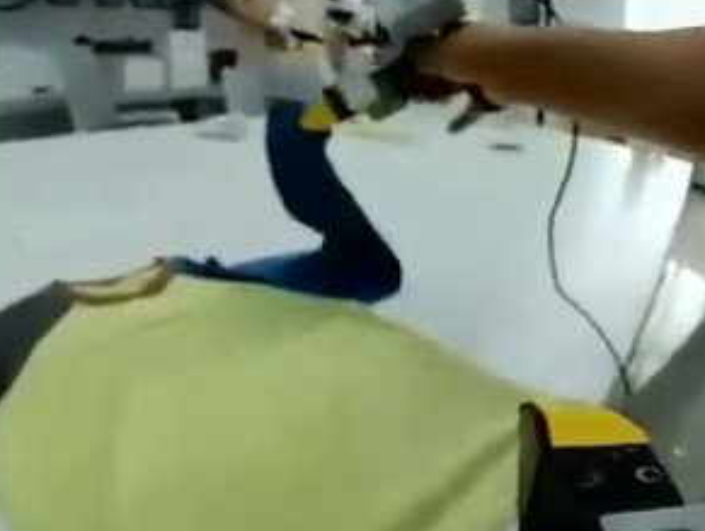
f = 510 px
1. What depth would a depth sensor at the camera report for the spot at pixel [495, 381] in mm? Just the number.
412
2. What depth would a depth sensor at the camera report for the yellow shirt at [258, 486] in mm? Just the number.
288
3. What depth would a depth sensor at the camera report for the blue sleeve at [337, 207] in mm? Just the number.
494
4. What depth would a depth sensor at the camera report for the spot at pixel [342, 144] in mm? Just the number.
1226
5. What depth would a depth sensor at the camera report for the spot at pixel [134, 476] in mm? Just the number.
272
